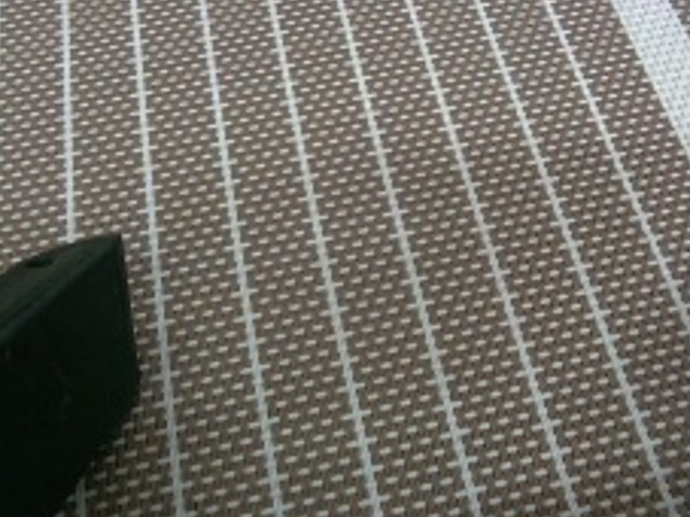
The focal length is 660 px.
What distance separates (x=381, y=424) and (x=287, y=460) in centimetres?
1.4

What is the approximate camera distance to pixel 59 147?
113 mm

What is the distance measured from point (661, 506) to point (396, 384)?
3.9cm

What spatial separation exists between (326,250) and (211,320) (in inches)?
0.80

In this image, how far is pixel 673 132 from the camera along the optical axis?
10.9 cm

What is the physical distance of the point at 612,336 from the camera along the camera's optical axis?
0.313ft

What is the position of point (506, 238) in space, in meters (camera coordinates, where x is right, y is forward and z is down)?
(0.026, 0.103, -0.003)

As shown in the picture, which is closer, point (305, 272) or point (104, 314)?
point (104, 314)

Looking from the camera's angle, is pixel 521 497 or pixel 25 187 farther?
pixel 25 187

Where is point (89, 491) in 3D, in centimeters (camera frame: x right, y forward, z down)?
(-3.4, 9.1, 3.1)

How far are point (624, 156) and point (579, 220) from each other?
1.5cm

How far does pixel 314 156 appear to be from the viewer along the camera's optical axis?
11.0 cm

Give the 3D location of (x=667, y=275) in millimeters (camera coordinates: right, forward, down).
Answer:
(50, 98, 3)

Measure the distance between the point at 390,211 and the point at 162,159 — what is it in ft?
0.128

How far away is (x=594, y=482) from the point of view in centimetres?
8.8

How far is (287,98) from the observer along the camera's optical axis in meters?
0.115

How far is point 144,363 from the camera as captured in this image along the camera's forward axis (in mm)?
98

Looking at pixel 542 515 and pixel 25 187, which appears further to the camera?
pixel 25 187

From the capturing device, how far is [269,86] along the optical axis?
0.382ft

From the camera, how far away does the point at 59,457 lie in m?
0.072

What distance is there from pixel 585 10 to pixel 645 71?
0.017m
